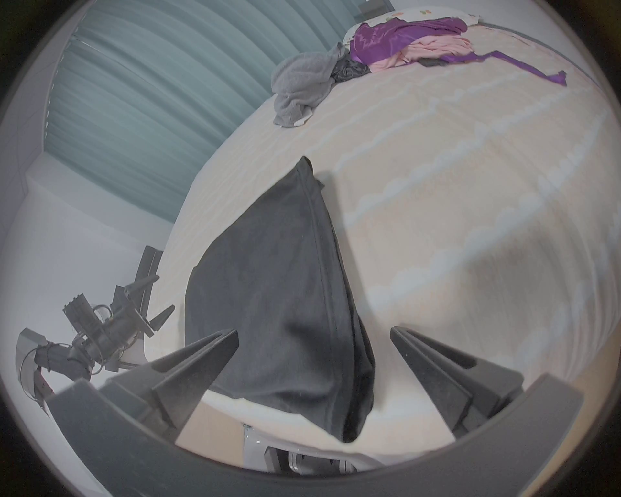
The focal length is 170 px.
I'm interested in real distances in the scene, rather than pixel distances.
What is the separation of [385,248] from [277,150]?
30.0 cm

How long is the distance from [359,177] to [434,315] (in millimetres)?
139

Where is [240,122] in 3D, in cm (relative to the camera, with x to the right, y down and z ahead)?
(-61.7, -112.5, 121.4)

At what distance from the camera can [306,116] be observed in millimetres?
296

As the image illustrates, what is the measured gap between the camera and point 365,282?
0.119 metres

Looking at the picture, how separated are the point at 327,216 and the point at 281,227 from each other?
0.189 feet

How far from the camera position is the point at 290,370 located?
0.109 m

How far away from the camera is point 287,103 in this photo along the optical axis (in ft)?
0.898

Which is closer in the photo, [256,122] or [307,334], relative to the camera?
[307,334]

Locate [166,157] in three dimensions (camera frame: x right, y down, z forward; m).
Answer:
(-1.501, -0.953, 1.277)

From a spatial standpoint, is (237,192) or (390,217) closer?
(390,217)

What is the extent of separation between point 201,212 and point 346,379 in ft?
1.953

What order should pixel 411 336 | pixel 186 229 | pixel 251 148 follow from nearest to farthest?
pixel 411 336, pixel 251 148, pixel 186 229

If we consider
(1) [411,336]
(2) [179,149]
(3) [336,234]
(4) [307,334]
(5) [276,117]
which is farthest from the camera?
(2) [179,149]

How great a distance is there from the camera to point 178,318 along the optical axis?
322 mm

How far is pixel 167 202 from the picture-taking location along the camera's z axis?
176.4cm

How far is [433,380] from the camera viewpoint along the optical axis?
0.155ft

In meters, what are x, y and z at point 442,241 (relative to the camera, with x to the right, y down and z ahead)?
(0.090, -0.005, 0.096)

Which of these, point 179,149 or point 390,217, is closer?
point 390,217

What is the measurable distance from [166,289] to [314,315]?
0.636 metres

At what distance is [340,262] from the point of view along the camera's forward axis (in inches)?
5.06

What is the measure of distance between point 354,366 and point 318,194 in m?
0.141

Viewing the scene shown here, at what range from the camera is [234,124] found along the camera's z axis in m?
1.210
